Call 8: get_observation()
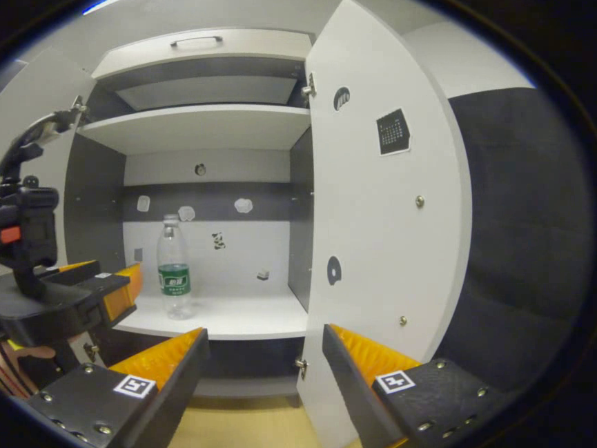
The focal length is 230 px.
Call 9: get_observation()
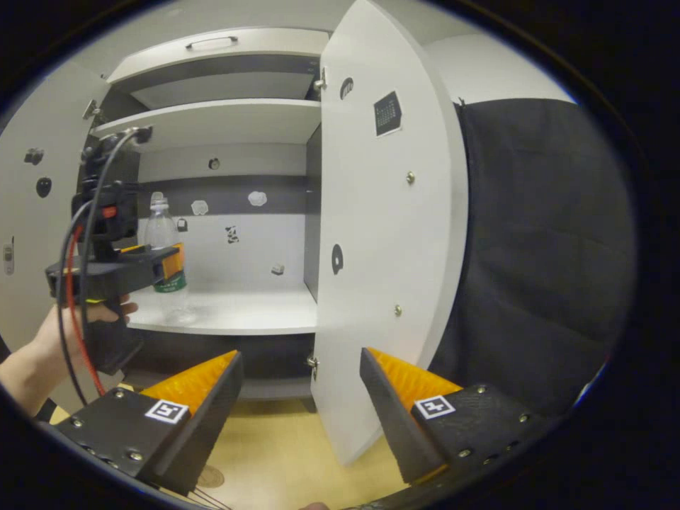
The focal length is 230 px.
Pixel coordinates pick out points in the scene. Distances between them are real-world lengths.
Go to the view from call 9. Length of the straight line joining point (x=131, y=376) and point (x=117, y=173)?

55.0 centimetres

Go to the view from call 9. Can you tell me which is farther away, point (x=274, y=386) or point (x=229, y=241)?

point (x=229, y=241)

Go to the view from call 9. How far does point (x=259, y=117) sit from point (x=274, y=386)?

65.6 centimetres

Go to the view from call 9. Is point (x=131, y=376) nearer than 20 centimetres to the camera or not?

no

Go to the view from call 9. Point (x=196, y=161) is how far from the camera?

44.0 centimetres

